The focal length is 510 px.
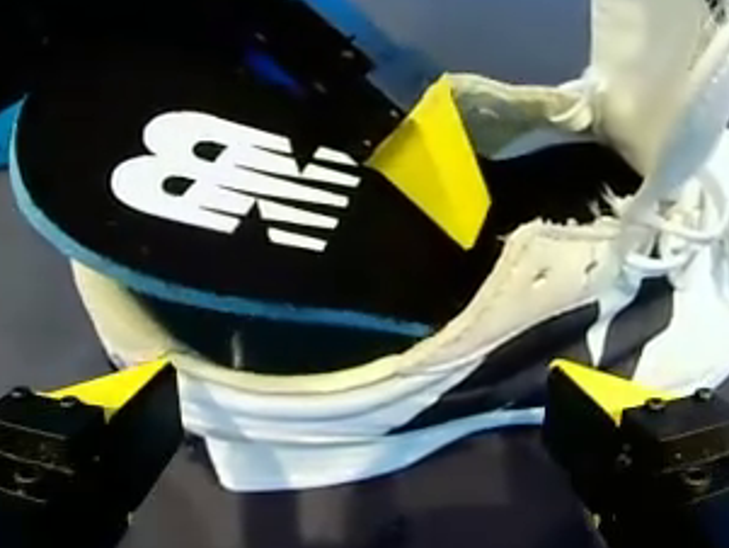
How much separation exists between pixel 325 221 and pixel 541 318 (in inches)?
2.21

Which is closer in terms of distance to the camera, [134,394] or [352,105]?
[134,394]

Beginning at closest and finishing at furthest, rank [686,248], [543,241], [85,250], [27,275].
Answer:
[85,250], [543,241], [686,248], [27,275]

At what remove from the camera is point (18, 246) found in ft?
0.911

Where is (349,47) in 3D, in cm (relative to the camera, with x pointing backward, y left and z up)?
(-10.7, 0.3, 5.1)

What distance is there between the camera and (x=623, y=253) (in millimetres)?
115

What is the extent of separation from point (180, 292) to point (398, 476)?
134mm

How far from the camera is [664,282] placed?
142 mm

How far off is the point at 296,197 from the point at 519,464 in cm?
13.9

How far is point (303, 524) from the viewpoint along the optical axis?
0.182 metres

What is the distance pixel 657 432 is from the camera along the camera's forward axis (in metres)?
0.064

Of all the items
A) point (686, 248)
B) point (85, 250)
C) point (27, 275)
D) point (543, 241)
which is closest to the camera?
point (85, 250)

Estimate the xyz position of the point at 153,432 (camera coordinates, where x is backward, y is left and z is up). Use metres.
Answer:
(-0.098, 0.043, -0.035)

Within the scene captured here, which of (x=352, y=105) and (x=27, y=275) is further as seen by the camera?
(x=27, y=275)

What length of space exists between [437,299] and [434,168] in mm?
30

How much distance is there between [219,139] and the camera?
105 millimetres

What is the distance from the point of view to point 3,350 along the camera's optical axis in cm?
23.7

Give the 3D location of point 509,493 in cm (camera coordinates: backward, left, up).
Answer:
(-17.7, -5.4, -8.5)

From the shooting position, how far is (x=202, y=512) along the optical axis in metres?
0.187

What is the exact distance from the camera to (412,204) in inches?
4.82

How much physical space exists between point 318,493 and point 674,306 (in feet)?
0.473

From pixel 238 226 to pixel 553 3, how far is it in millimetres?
347

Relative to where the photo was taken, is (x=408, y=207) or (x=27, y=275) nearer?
(x=408, y=207)
